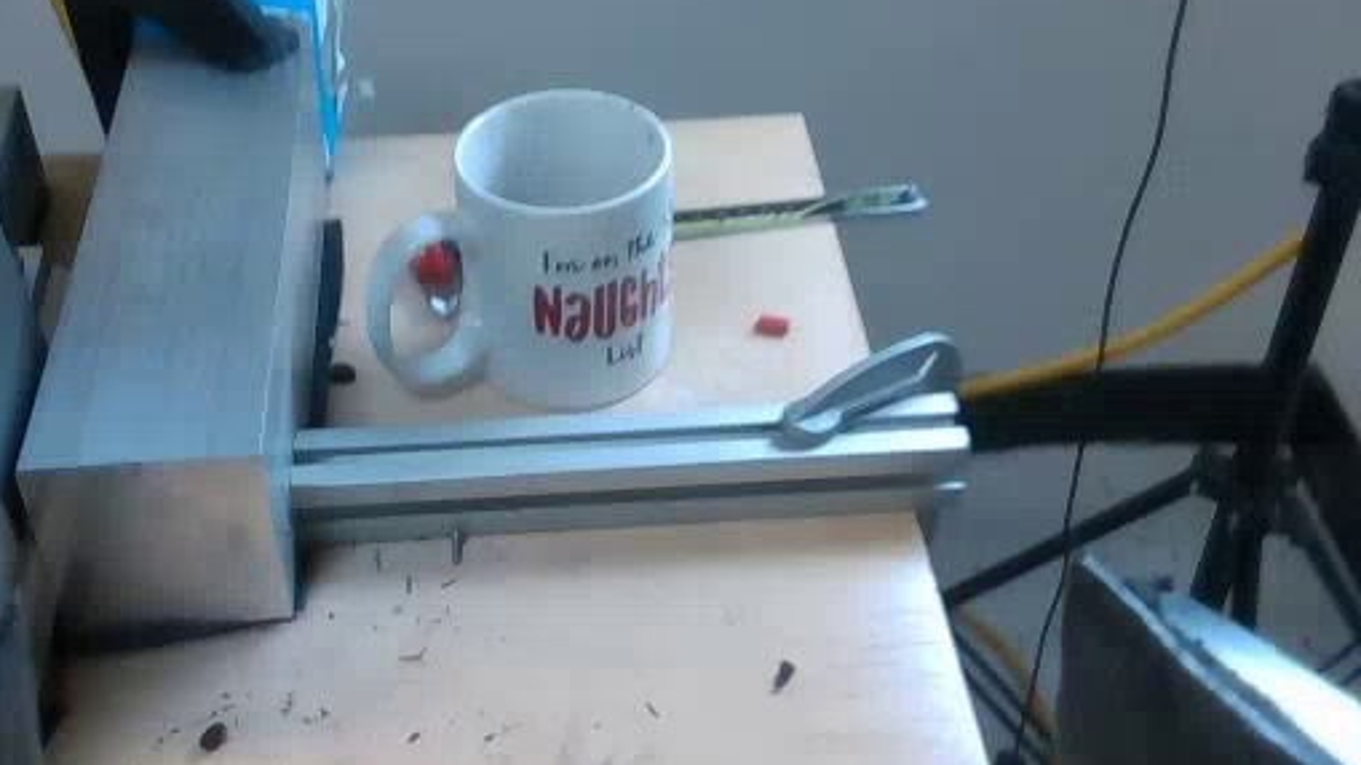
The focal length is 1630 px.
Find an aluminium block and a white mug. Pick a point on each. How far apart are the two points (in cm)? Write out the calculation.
Aluminium block: pixel (183, 354), depth ~ 55.4 cm
White mug: pixel (576, 260), depth ~ 59.7 cm
Offset in the image plane ~ 13.9 cm
Depth offset = 59.7 - 55.4 = 4.3 cm
Distance = sqrt(offset in the image plane**2 + depth offset**2) = sqrt(13.9**2 + 4.3**2) = 14.5 cm
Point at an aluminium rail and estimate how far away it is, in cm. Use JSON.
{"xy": [629, 450], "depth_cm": 58.3}
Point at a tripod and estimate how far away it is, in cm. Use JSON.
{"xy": [1255, 461], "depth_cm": 106.1}
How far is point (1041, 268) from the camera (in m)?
1.48
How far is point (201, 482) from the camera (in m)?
0.52
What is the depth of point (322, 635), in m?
0.56
